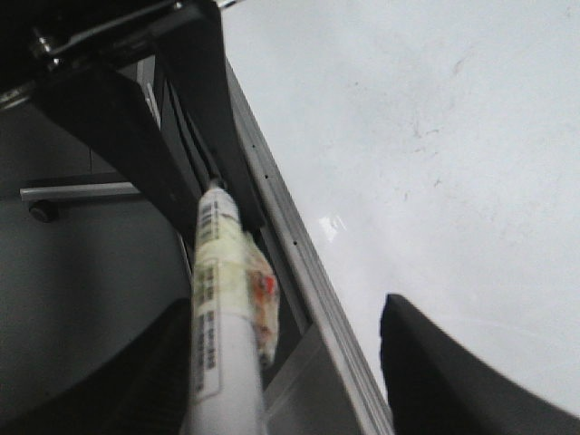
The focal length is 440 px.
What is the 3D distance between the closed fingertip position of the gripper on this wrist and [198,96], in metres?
0.07

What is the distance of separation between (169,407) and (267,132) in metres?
0.28

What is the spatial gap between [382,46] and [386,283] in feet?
0.59

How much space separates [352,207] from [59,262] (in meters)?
1.08

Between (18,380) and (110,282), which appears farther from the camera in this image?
(110,282)

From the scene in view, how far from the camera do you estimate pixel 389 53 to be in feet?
1.08

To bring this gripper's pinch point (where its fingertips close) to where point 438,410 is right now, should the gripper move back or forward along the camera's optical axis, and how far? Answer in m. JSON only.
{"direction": "back", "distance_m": 0.040}

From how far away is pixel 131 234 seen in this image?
125.0 cm

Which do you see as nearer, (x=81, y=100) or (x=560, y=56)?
(x=81, y=100)

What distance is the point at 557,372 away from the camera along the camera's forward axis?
0.708 feet

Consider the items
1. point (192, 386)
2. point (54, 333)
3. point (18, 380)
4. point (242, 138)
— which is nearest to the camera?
point (192, 386)

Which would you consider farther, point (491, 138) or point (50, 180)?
point (50, 180)

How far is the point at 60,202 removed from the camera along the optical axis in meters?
1.22

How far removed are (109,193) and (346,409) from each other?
3.808ft

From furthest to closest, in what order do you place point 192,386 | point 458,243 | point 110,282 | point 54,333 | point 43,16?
point 110,282
point 54,333
point 458,243
point 43,16
point 192,386

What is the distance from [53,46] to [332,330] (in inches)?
8.11

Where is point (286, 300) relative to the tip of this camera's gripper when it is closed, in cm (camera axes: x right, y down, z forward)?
(-0.5, 3.2, 19.2)

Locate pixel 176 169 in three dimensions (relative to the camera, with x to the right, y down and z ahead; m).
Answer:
(-0.038, -0.012, 0.144)

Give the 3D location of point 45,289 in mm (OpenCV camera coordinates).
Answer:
(-608, 200, 1098)

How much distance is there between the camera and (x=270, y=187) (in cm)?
32.5

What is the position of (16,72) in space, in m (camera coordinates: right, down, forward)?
(-0.076, -0.037, 0.123)

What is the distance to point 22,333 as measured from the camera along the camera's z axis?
3.345 ft

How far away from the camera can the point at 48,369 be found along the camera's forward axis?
989 millimetres

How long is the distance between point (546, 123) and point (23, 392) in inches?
42.69

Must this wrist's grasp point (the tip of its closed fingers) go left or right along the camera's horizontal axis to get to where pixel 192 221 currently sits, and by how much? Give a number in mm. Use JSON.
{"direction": "left", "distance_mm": 34}

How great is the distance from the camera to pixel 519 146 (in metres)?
0.26

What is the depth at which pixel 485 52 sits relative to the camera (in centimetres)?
29.8
